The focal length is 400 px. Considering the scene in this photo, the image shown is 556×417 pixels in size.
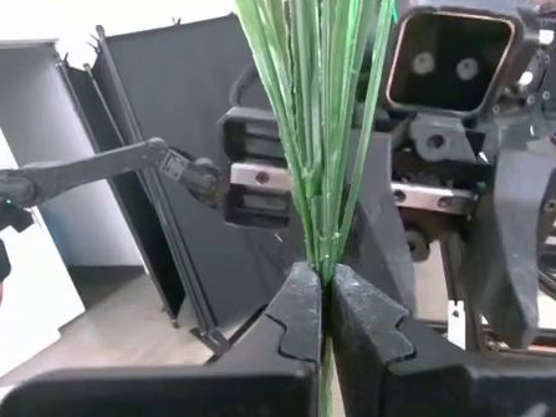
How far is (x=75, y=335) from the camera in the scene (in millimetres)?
3027

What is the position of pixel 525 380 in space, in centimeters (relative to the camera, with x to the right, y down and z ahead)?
(2.2, 1.5, 3.4)

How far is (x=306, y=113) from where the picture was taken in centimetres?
10.2

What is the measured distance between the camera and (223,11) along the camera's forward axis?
2228mm

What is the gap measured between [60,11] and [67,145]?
0.943m

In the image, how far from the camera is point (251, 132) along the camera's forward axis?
7.02 inches

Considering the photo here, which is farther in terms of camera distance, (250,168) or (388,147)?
(250,168)

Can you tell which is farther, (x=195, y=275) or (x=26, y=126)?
(x=26, y=126)

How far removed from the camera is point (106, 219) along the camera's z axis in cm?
346.1

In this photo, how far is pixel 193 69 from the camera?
2.145 meters

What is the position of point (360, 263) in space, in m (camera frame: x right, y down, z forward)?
(0.027, 0.018, 0.131)

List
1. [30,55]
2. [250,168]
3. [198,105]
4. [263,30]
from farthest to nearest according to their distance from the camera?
[30,55]
[198,105]
[250,168]
[263,30]

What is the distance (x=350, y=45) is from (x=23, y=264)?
134.78 inches

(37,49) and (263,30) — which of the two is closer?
(263,30)

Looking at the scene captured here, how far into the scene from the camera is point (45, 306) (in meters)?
3.054

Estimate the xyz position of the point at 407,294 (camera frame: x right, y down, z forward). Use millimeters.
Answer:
(37, 24, 113)

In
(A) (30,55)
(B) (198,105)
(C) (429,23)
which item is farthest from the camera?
(A) (30,55)

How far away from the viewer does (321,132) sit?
0.334 ft

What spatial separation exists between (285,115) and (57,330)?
3.563 metres

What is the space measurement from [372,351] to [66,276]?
11.982 feet

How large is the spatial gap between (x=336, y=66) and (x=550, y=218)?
11.4 centimetres

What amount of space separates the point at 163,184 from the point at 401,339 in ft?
7.334

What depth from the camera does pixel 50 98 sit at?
3065 mm
